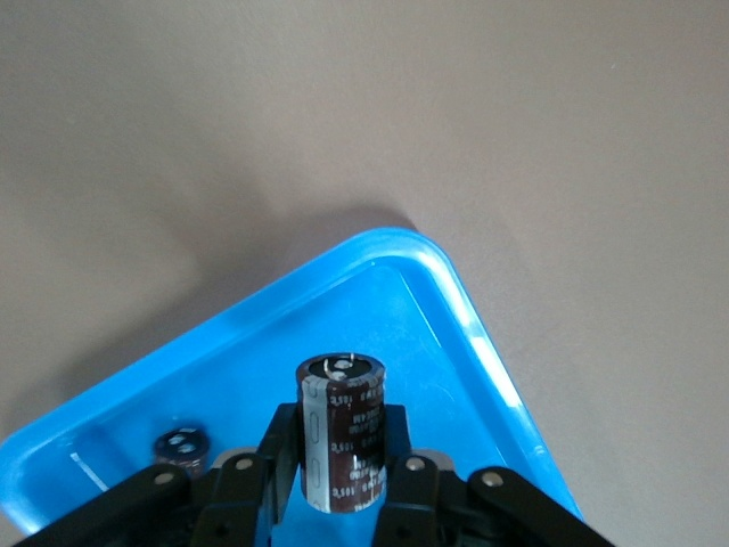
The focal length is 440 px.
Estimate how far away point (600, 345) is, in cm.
27.1
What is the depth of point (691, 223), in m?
0.26
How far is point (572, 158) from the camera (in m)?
0.24
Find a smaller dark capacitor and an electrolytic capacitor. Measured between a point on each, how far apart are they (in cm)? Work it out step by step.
Smaller dark capacitor: pixel (181, 447), depth ≈ 24.2 cm
Electrolytic capacitor: pixel (340, 439), depth ≈ 13.4 cm
Difference across the image ≈ 10.4 cm
Depth difference = 24.2 - 13.4 = 10.8 cm
Total distance = √(difference across the image² + depth difference²) = √(10.4² + 10.8²) = 15.0 cm
